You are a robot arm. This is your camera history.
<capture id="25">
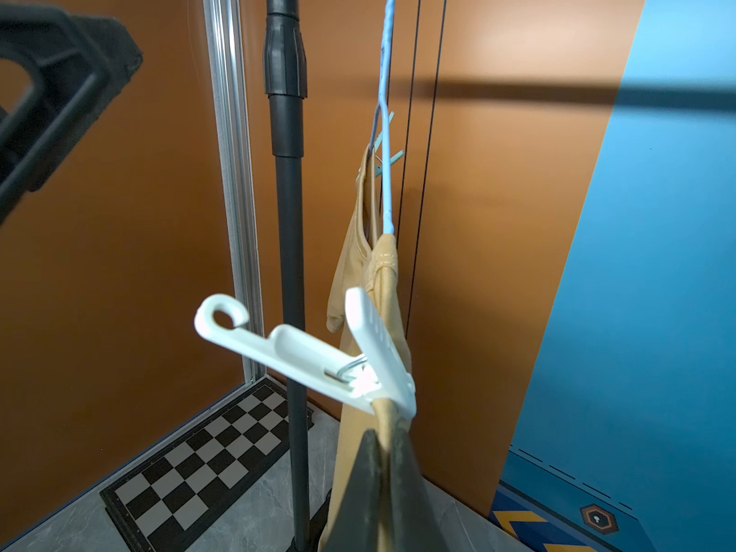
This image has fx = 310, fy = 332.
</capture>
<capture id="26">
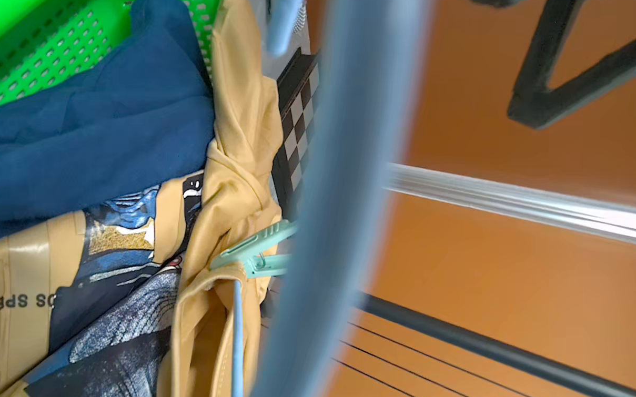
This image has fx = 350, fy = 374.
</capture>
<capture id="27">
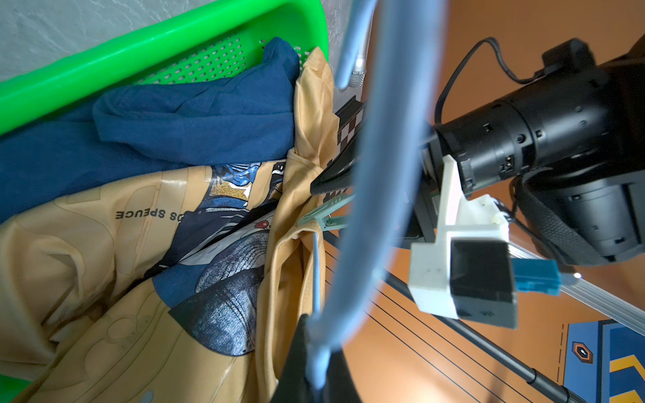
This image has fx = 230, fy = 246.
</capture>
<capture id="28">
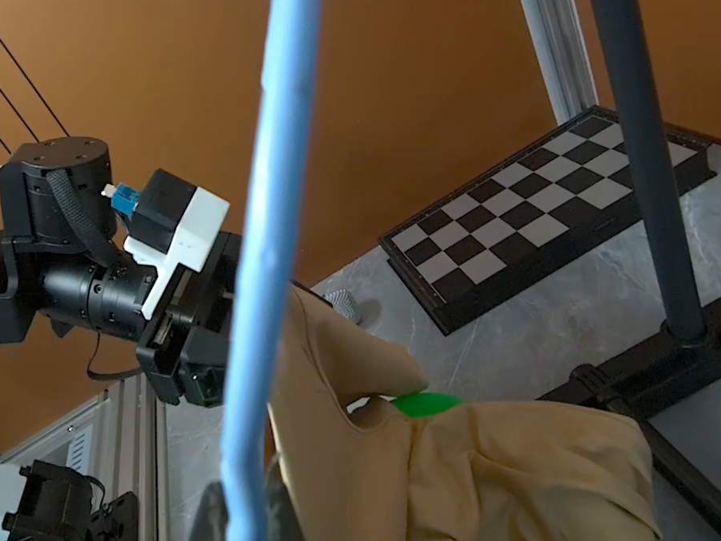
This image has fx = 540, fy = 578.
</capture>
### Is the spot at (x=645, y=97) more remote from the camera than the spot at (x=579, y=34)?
No.

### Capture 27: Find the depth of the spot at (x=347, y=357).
About 0.595 metres.

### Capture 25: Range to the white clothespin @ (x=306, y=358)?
About 0.102 metres.

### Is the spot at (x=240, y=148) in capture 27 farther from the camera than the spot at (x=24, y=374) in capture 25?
No.

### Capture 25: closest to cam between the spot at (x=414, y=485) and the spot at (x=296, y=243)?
The spot at (x=414, y=485).

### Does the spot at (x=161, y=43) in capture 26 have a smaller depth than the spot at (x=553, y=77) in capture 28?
Yes.

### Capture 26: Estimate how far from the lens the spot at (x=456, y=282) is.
About 0.741 metres.

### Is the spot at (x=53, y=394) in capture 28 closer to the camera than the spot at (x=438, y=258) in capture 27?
No.

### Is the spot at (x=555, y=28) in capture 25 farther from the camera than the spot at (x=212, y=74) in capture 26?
Yes.

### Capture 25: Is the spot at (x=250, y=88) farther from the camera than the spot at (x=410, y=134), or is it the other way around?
The spot at (x=250, y=88).

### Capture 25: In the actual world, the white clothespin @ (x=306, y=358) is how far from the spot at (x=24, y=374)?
About 0.624 metres.

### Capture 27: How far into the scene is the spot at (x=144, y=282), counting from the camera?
About 0.180 metres.

